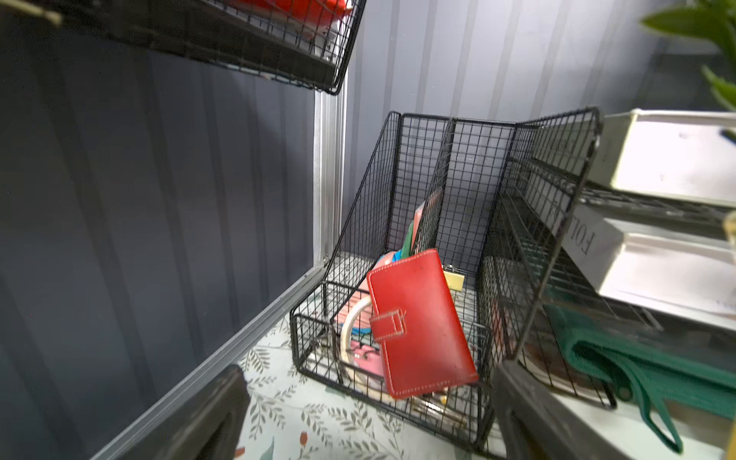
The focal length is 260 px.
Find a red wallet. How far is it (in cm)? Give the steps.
Pixel: (415, 323)
Edge pixels: (375, 340), (456, 313)
Size in the image = sqrt((456 - 375)^2 + (340 - 313)^2) = 85 px
True size ≈ 7.4 cm
Depth = focal length * true size / size in the image = 260 * 7.4 / 85 = 22.6 cm
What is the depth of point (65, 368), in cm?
20.0
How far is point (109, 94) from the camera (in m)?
0.197
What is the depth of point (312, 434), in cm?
21.8
